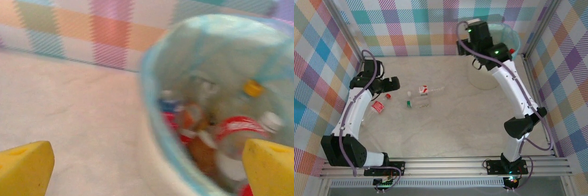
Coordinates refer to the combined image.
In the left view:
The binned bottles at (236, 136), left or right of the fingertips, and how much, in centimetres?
Right 10.6 centimetres
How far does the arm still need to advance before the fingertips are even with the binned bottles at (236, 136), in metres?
Roughly 0.117 metres
